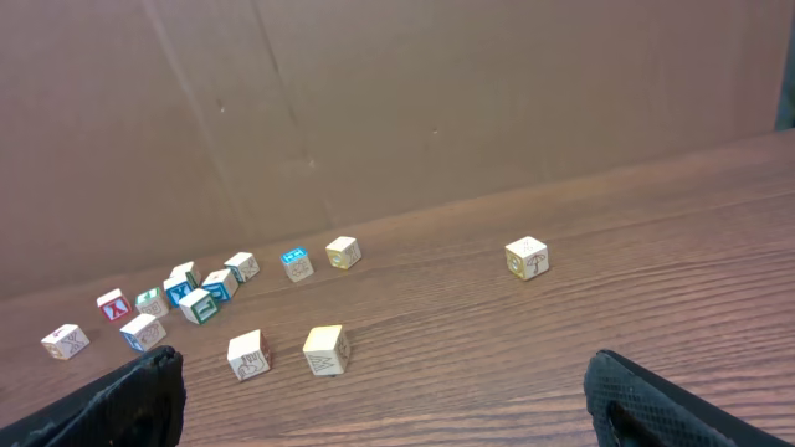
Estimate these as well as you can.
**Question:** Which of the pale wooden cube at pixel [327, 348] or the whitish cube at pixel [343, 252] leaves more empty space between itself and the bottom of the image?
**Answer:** the whitish cube

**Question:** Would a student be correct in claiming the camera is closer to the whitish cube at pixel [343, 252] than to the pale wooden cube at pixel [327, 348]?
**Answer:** no

